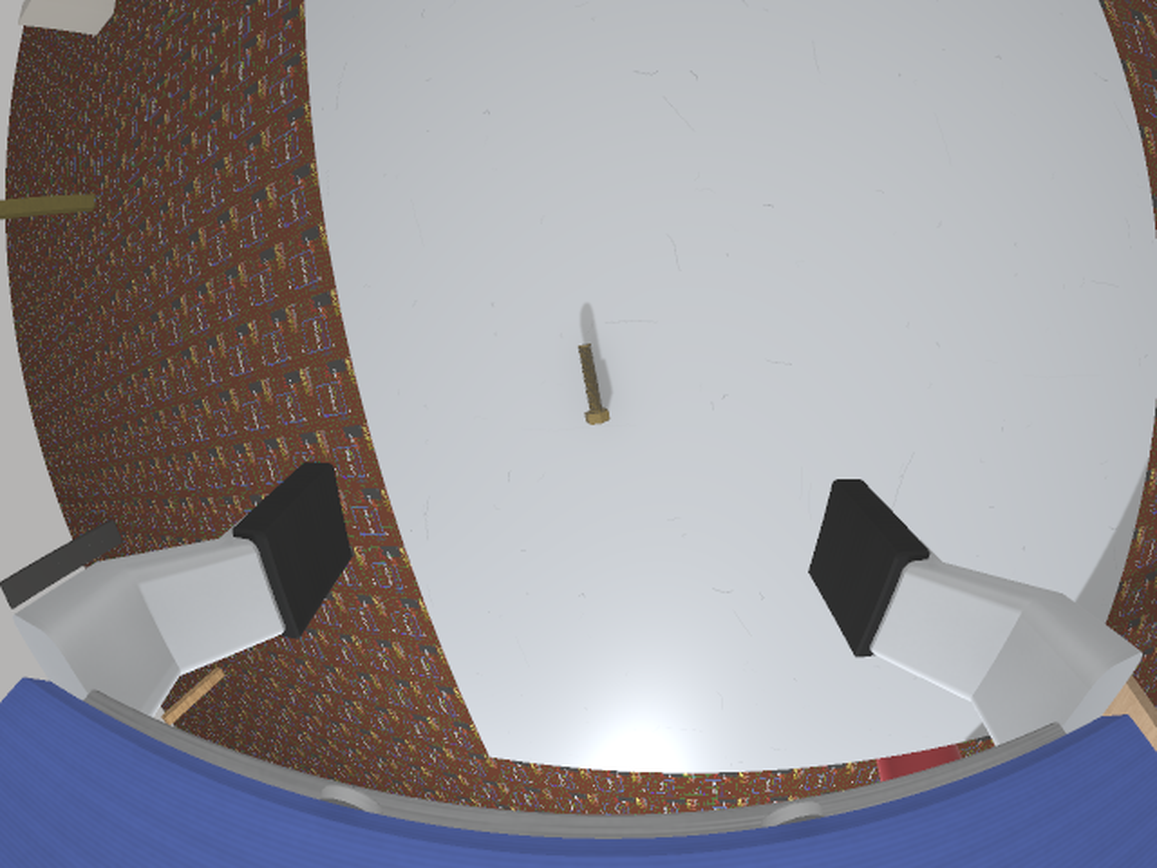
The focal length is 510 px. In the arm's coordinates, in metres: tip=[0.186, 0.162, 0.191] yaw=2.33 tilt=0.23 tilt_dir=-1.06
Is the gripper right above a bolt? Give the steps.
Bolt: pixel (592, 387)
Going straight down, the gripper lands at: (667, 355)
Offset right in the image ~ -0.041 m
Offset up in the image ~ -0.019 m
Image right, in the arm's axes = (cos(yaw), sin(yaw)) = (cos(2.33), sin(2.33)) = (-0.688, 0.725)
Image up, in the arm's axes = (-sin(yaw), cos(yaw)) = (-0.725, -0.688)
Move = offset right * image right + offset up * image up = -0.041 * (-0.688, 0.725) + (-0.019) * (-0.725, -0.688) = (0.042, -0.017) m
Target = tip + move = (0.186, 0.162) + (0.042, -0.017) = (0.228, 0.145) m
Distance to move = sqrt(0.042**2 + (-0.017)**2) = 0.045 m
Lined up (within 0.02 m)? 0.045 >= 0.02, so no
